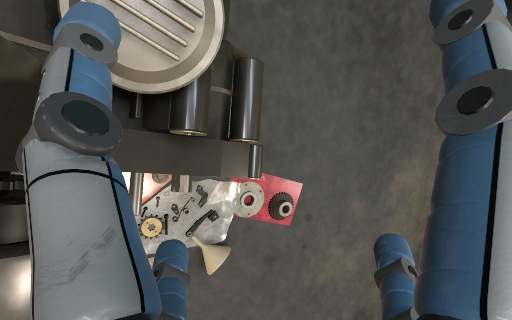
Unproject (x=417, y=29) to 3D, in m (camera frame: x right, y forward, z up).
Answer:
(0.494, 0.999, 0.399)

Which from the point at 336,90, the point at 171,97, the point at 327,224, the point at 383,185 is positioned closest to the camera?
the point at 171,97

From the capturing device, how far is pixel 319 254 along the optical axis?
3.240 ft

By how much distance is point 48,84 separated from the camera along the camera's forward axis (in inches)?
2.62

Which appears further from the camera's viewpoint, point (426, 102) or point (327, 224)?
point (426, 102)

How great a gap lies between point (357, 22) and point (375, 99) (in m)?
0.226

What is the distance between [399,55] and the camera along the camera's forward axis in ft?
3.234

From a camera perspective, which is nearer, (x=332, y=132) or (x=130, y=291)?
(x=130, y=291)

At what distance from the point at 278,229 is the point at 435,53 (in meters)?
0.757

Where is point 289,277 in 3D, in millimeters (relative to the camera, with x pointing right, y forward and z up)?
(98, 953, -343)

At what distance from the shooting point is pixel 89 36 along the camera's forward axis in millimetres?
81

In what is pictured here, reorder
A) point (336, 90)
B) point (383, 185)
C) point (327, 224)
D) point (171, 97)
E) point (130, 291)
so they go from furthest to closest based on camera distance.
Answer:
point (383, 185), point (327, 224), point (336, 90), point (171, 97), point (130, 291)

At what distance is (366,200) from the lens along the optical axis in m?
1.033

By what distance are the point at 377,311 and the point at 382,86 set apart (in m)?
0.776

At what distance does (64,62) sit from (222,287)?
2.851 feet

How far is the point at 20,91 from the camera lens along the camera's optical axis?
118mm

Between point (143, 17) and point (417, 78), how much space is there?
3.503 feet

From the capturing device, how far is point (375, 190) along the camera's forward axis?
3.419 feet

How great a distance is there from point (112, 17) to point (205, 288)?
2.752 ft

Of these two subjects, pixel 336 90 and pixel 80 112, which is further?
pixel 336 90

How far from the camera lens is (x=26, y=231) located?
16.6 centimetres

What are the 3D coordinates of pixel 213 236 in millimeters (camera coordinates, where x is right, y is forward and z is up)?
(-107, 822, -193)

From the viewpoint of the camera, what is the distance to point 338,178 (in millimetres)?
967
